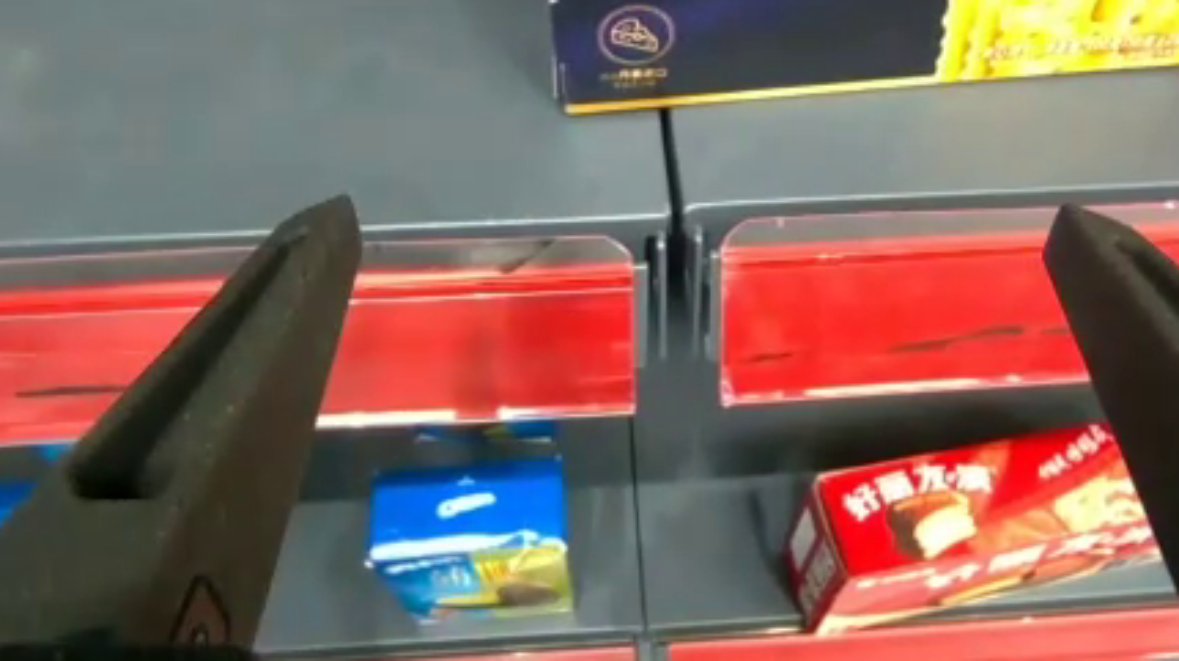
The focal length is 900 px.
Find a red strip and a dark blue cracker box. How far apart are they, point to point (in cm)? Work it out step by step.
Red strip: pixel (1109, 637), depth ≈ 53.7 cm
Dark blue cracker box: pixel (470, 560), depth ≈ 44.0 cm
Gap in the image plane ≈ 37.6 cm
Depth gap = 53.7 - 44.0 = 9.7 cm
Straight-line distance = √(gap in the image plane² + depth gap²) = √(37.6² + 9.7²) = 38.8 cm
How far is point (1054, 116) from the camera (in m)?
0.216
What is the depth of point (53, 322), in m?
0.192
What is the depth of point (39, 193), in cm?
20.1
